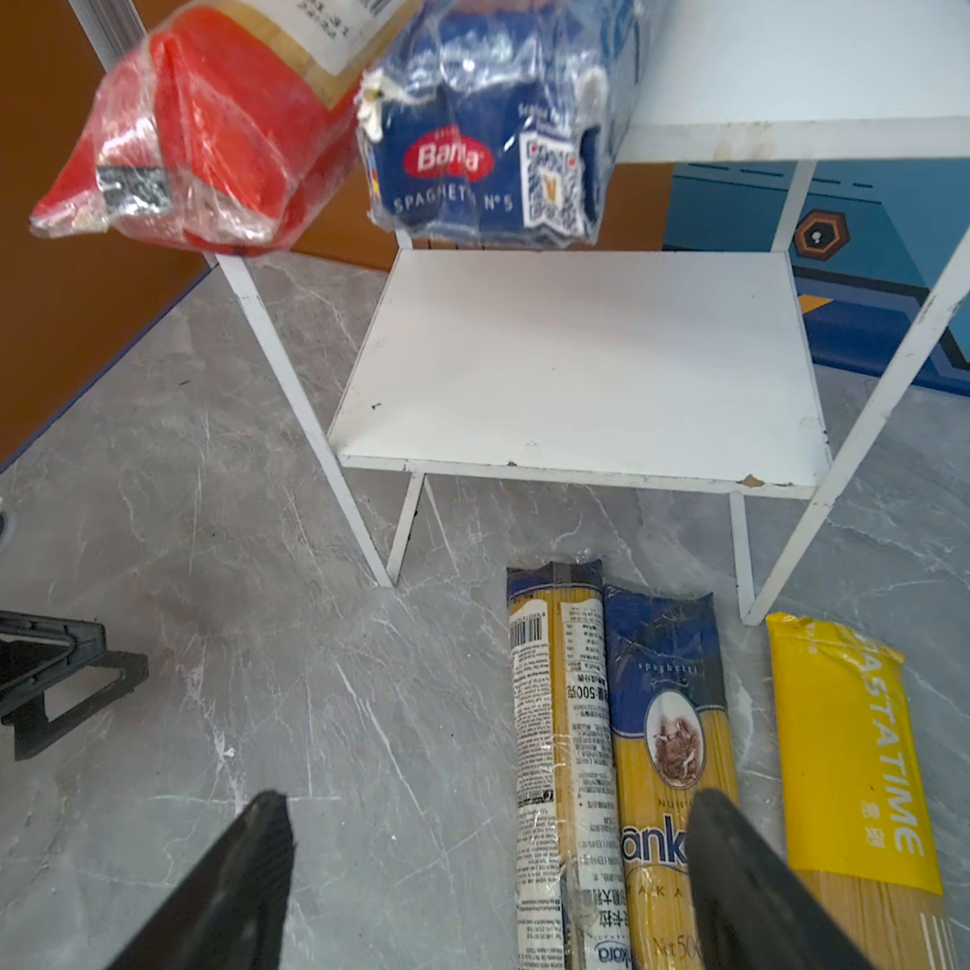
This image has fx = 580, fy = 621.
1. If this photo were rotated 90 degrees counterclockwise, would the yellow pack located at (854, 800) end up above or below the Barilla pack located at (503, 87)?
above
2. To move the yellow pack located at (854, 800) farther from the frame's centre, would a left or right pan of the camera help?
left
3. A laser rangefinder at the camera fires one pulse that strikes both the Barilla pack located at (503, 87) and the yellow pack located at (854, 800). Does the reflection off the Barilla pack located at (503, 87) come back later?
no
